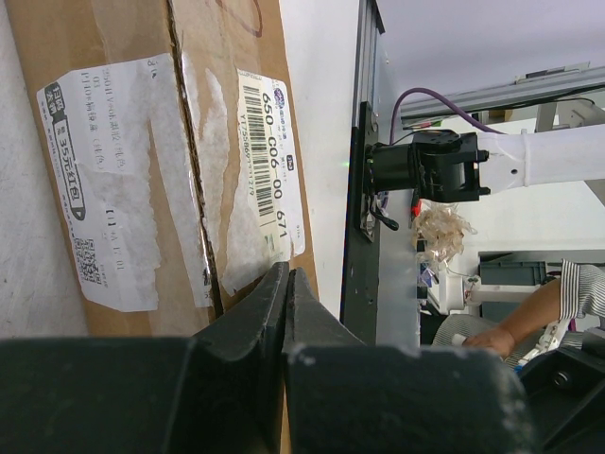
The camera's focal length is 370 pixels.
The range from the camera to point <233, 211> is 11.8 cm.
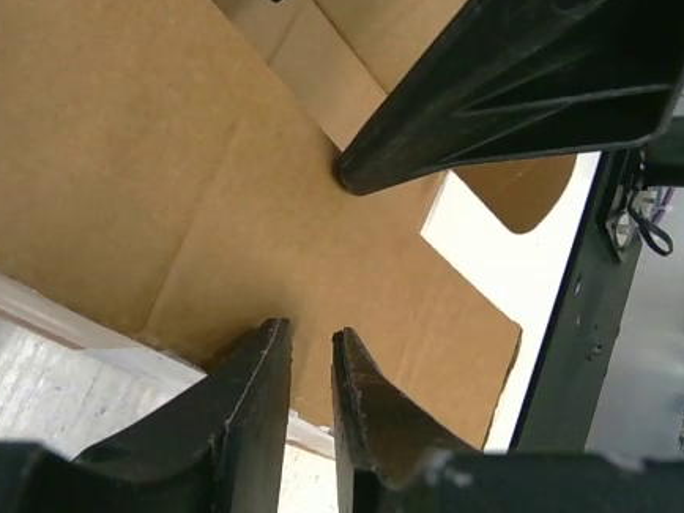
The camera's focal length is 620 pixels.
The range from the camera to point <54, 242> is 11.0 cm.
